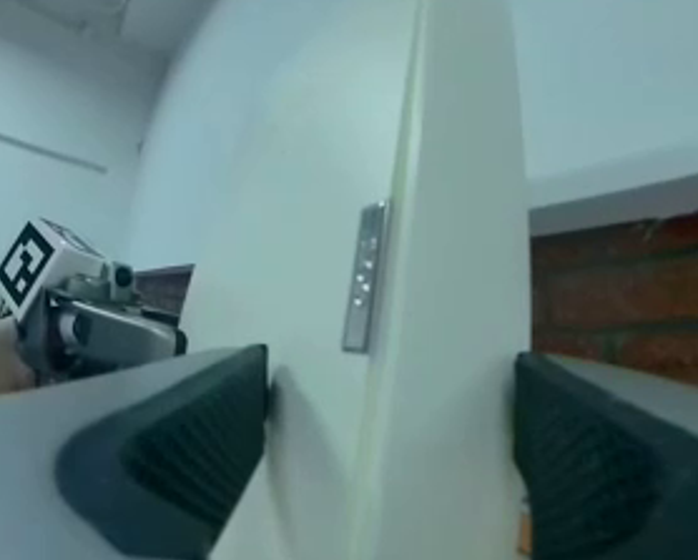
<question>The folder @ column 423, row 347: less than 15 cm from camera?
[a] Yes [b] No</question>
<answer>[a] Yes</answer>
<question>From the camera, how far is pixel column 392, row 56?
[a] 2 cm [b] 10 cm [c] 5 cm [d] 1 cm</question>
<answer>[b] 10 cm</answer>
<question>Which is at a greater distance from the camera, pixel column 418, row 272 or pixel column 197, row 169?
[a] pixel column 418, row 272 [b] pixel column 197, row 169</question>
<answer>[b] pixel column 197, row 169</answer>
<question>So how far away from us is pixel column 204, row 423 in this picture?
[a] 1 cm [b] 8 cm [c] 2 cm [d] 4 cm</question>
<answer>[b] 8 cm</answer>
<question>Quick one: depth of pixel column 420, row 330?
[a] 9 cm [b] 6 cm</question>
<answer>[a] 9 cm</answer>
